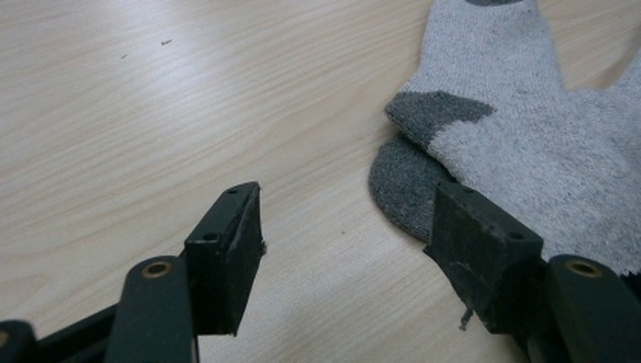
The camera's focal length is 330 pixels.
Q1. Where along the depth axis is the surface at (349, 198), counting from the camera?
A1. The camera is 18.1 centimetres from the surface at (349, 198).

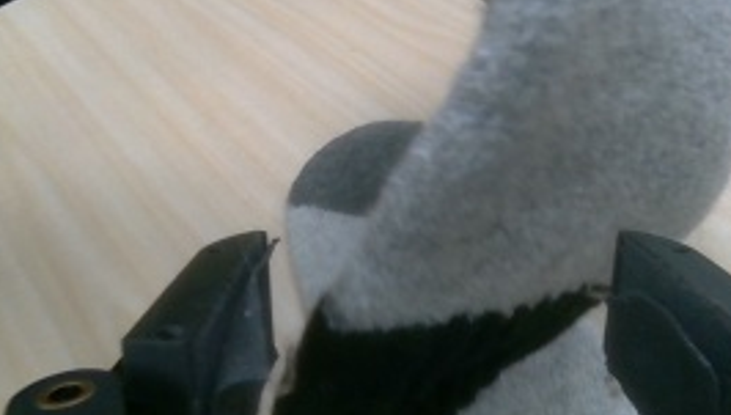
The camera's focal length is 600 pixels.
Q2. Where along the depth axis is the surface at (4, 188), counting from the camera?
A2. The camera is 28.5 centimetres from the surface at (4, 188).

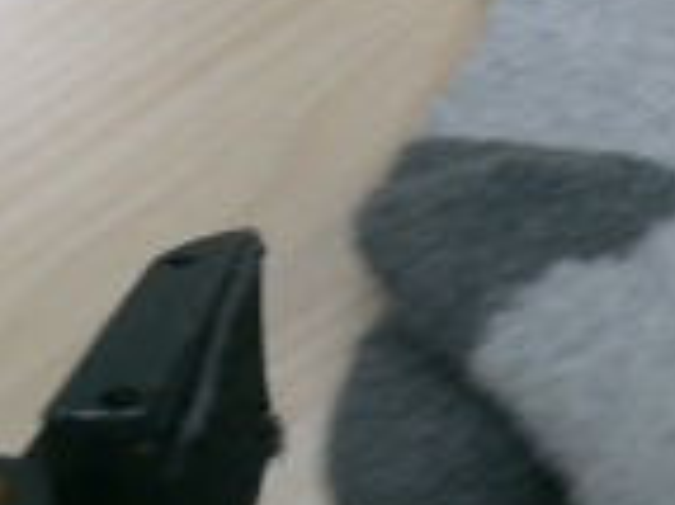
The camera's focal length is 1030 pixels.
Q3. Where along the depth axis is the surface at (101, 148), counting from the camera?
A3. The camera is 22.5 centimetres from the surface at (101, 148).

